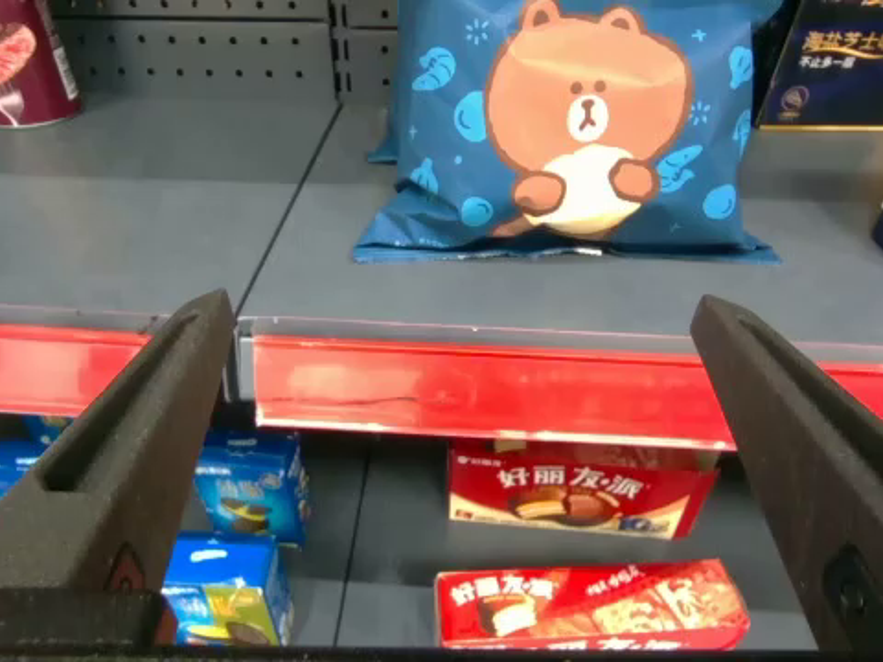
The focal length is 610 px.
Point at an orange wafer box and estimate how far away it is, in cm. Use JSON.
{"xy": [641, 605], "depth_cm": 48.2}
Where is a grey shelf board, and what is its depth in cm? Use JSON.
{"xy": [412, 545], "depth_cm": 63.8}
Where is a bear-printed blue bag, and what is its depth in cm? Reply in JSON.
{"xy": [567, 138], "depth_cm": 26.5}
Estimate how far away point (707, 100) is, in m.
0.267
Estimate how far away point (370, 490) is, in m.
0.683
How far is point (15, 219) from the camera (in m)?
0.338
